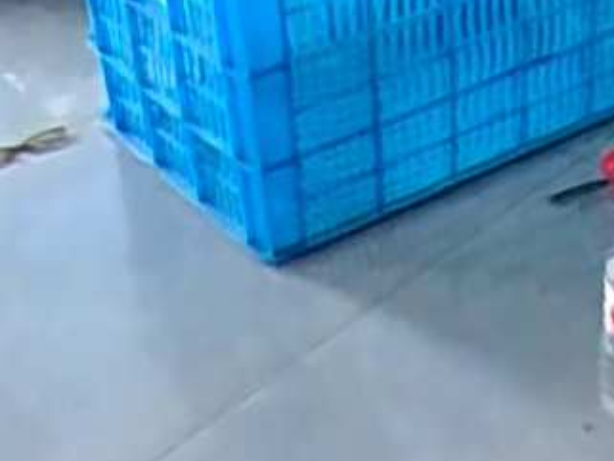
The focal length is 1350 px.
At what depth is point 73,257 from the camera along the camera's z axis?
1.454 m

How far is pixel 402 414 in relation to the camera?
1.239 metres

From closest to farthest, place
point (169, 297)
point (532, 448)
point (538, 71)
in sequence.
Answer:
1. point (532, 448)
2. point (169, 297)
3. point (538, 71)

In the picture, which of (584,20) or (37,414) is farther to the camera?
(584,20)

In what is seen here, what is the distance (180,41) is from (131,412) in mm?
420

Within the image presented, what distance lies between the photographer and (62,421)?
4.056ft

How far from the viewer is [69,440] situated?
1.215 meters

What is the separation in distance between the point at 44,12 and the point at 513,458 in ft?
4.721

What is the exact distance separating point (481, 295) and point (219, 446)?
356mm

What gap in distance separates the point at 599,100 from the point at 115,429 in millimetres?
744

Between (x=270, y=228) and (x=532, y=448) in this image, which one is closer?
(x=532, y=448)

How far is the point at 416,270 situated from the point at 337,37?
267 mm

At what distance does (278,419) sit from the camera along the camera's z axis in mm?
1232

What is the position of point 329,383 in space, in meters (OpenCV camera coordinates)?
(0.022, 0.144, 1.275)

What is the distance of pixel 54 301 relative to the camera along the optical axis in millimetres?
1385

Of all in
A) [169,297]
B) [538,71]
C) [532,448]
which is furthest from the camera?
[538,71]

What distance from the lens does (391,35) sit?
140.2cm

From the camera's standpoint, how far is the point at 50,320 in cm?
136.5

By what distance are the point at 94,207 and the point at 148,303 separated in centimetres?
21.8

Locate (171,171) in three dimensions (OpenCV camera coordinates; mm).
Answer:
(-158, -69, 1580)

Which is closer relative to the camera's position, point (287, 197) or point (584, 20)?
point (287, 197)

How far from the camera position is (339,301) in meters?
1.392

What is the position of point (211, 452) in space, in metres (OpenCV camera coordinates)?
(-0.084, 0.194, 1.191)
